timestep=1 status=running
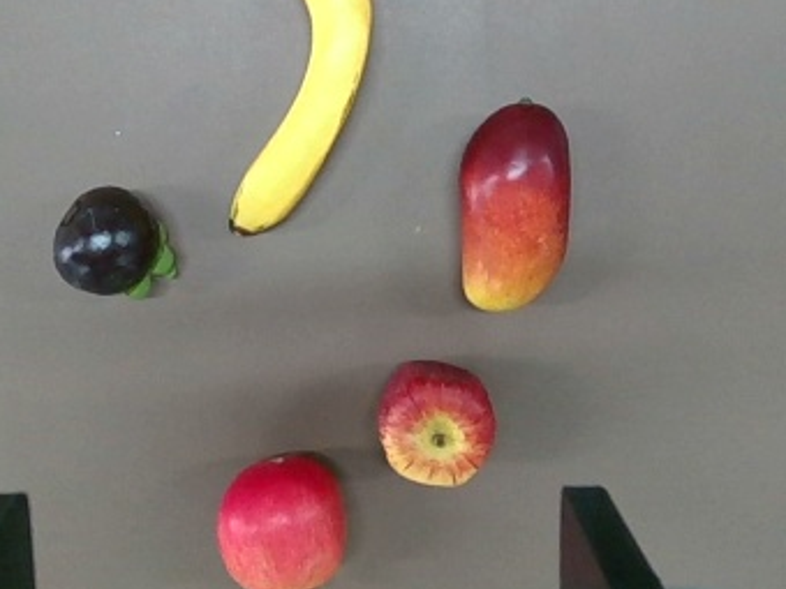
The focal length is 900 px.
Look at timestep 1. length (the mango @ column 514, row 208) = 116 millimetres
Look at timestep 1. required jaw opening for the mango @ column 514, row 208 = 62 millimetres
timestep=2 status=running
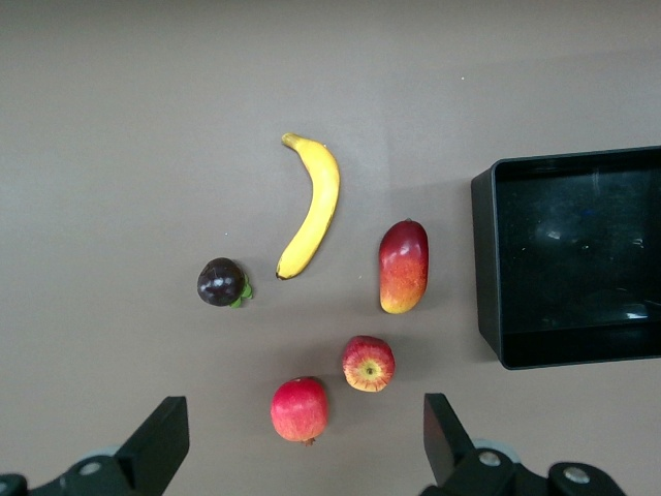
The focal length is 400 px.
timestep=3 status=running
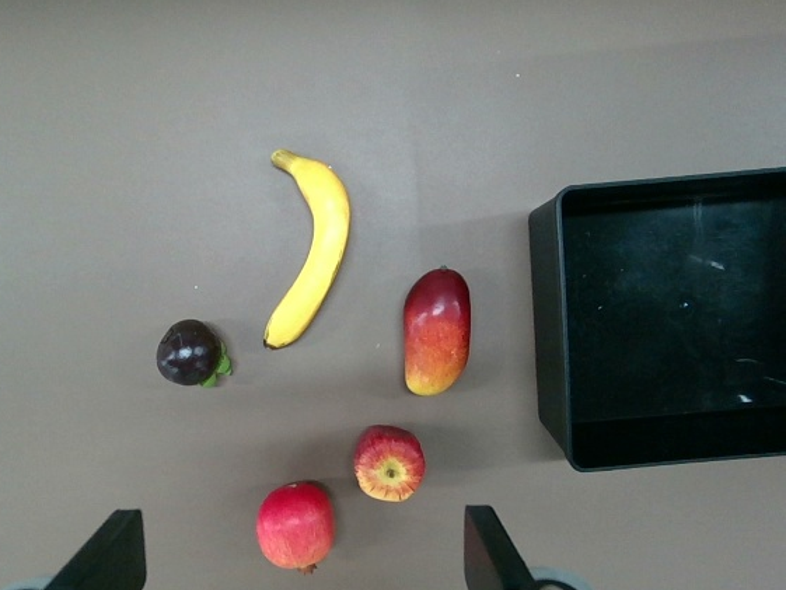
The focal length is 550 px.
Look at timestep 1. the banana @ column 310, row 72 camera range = 509 millimetres
